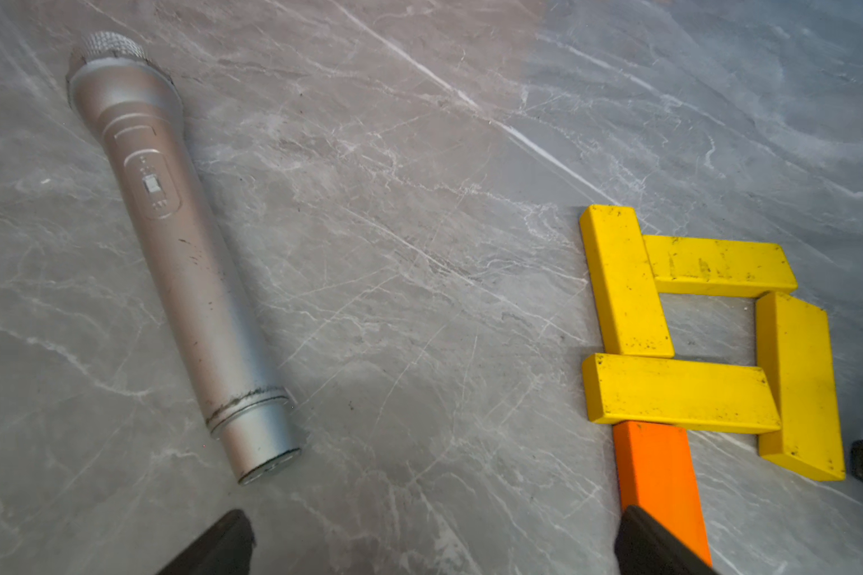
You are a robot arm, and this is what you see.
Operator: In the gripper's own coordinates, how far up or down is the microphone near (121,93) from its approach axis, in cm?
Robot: 9.5 up
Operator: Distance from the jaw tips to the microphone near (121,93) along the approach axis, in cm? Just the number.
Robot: 14.9
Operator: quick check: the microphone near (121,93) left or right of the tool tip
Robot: left
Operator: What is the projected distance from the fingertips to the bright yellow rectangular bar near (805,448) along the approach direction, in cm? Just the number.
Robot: 7.1
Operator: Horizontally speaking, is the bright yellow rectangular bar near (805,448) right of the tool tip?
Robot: yes
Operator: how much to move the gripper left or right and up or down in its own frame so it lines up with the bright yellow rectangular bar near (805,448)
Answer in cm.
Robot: 17.5 right, 4.7 down
